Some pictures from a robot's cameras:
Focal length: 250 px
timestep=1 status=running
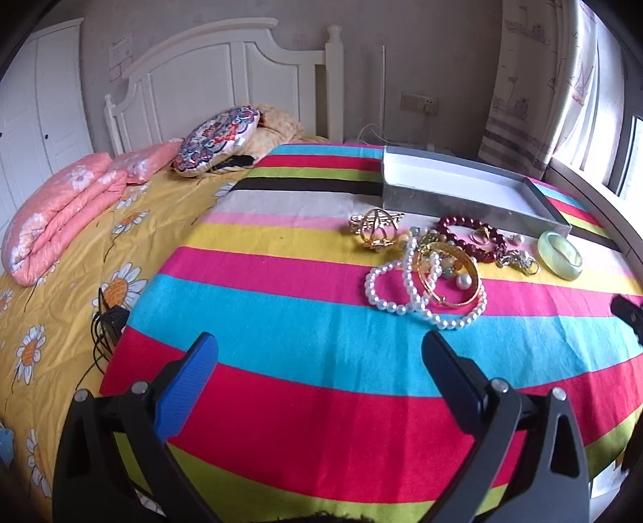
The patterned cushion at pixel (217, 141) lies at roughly 70.1 centimeters from the camera.
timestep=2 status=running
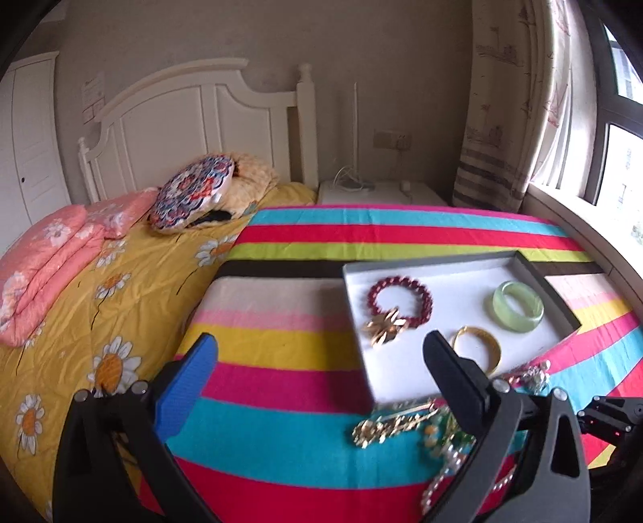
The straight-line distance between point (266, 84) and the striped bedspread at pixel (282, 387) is 115.0 centimeters.
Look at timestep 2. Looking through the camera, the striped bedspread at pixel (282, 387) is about 20.3 centimeters away.
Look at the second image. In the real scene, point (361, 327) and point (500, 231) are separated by 40.3 centimeters, point to point.
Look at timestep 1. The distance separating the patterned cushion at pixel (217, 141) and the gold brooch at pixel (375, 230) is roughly 71.2 centimeters.
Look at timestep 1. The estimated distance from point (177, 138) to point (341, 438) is 148.6 centimeters.
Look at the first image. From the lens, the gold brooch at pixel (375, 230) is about 24.5 centimeters away.
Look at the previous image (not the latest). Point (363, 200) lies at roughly 29.6 centimeters from the camera.
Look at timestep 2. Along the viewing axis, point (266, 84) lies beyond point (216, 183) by 13.5 centimeters.
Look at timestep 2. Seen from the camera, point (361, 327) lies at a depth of 24.7 centimeters.
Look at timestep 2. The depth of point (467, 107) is 86.1 centimeters.
